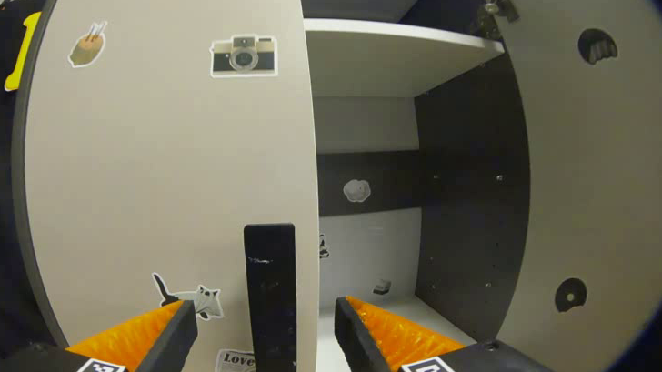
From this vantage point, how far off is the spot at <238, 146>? 19.2cm
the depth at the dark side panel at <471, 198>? 40.6cm
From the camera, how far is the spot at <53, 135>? 15.3cm
